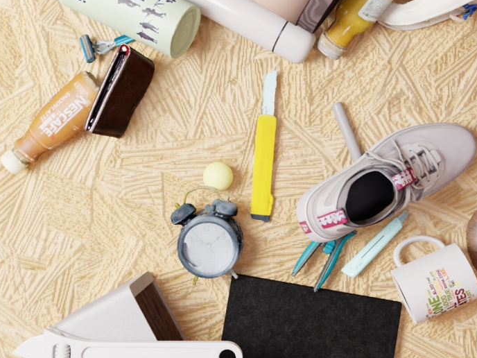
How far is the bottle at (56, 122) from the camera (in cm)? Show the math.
Edge pixels: (9, 171), (98, 83)
Physical span parallel to the image plane: about 16.8 cm
Span in the image = sqrt((98 - 9)^2 + (171 - 83)^2) = 125 px
Focal length: about 640 px
Depth = focal length * physical span / span in the image = 640 * 16.8 / 125 = 86.0 cm
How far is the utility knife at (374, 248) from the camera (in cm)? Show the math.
Edge pixels: (345, 274), (407, 213)
Physical span parallel to the image plane: about 11.7 cm
Span in the image = sqrt((407 - 345)^2 + (274 - 213)^2) = 87 px
Depth = focal length * physical span / span in the image = 640 * 11.7 / 87 = 86.1 cm
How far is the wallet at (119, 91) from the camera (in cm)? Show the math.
Edge pixels: (140, 53), (102, 135)
Physical span parallel to the image plane: about 11.9 cm
Span in the image = sqrt((140 - 102)^2 + (135 - 53)^2) = 90 px
Depth = focal length * physical span / span in the image = 640 * 11.9 / 90 = 84.6 cm
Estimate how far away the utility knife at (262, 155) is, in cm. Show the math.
Edge pixels: (270, 71), (261, 220)
Physical span parallel to the image plane: about 20.2 cm
Span in the image = sqrt((270 - 261)^2 + (220 - 71)^2) = 149 px
Depth = focal length * physical span / span in the image = 640 * 20.2 / 149 = 86.8 cm
